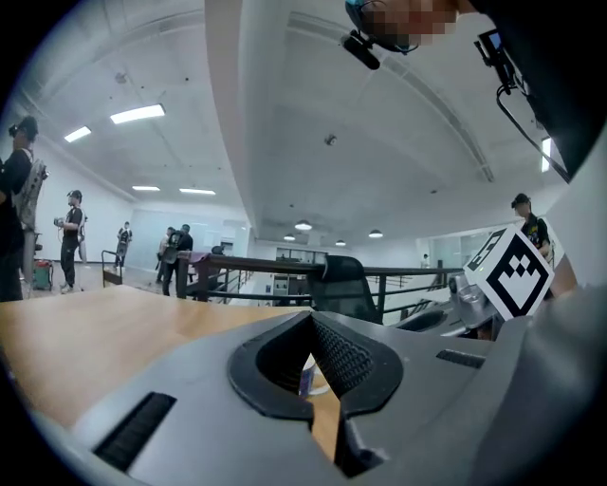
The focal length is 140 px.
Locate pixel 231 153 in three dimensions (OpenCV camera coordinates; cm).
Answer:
(-89.1, -104.9, 143.5)

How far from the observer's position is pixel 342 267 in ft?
2.98

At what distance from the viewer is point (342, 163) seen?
2.97m

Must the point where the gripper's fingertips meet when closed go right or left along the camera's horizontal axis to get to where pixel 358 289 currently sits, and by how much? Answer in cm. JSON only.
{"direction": "right", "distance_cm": 34.6}

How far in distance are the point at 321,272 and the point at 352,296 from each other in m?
0.26

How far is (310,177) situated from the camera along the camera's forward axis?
346.2 centimetres

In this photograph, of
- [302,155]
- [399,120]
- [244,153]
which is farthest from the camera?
[302,155]

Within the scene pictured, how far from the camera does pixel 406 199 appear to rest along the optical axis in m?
3.83

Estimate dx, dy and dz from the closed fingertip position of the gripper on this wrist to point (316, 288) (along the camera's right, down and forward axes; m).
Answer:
(0.045, 0.214, 0.689)

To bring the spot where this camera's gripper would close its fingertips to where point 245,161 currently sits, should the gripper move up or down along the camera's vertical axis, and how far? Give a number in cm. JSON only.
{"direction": "up", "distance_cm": 108.4}

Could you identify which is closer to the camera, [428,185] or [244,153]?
[244,153]

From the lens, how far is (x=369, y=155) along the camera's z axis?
264.2 centimetres

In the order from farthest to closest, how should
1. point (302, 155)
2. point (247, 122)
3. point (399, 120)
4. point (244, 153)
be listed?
point (302, 155), point (399, 120), point (244, 153), point (247, 122)

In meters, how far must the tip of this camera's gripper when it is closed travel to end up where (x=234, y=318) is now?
0.62

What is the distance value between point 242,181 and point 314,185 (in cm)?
215.2

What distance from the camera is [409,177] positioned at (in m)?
3.01

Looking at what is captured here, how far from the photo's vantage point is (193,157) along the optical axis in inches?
111.14

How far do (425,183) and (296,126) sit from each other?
3.51 meters

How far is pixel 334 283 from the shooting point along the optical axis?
0.88 m

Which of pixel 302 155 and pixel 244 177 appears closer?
pixel 244 177

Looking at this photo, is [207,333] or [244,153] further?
[244,153]

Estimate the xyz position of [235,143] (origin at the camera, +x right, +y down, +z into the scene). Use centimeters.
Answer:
(-77.8, -106.8, 129.6)

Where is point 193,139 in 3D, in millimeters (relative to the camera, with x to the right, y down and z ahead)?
(-2533, -2300, 2309)

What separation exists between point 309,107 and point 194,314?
2906 millimetres

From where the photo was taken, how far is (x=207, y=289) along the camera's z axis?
79.3 cm

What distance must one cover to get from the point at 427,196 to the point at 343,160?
113.24 inches

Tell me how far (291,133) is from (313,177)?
1.31m
